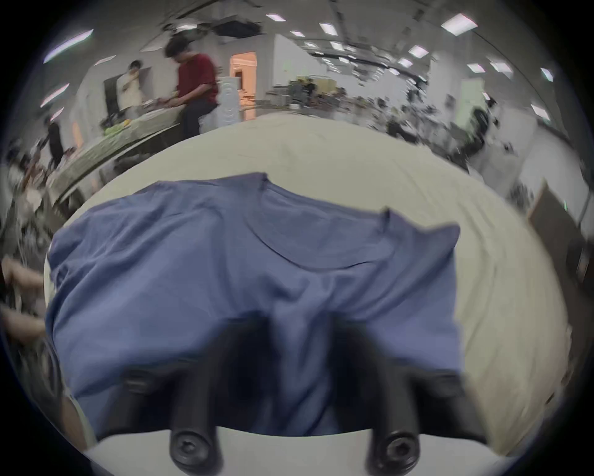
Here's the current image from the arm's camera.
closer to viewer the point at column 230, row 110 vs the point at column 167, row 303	The point at column 167, row 303
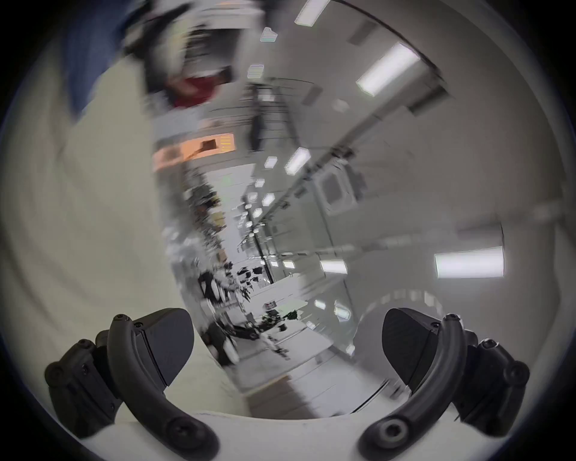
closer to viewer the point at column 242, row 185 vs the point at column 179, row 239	The point at column 179, row 239
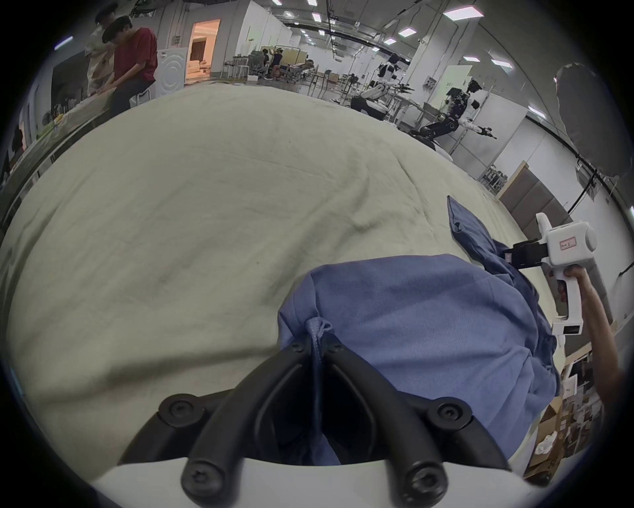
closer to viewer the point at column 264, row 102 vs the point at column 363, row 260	The point at column 363, row 260
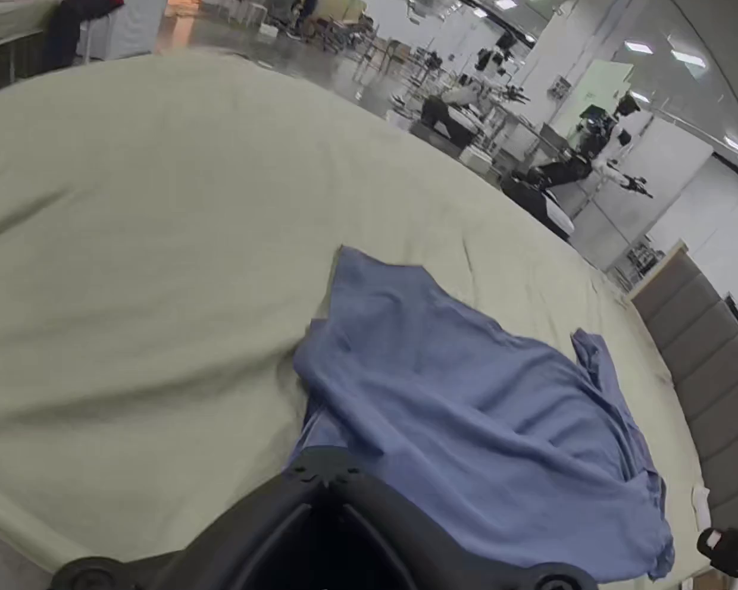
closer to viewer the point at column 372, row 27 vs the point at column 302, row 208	The point at column 302, row 208
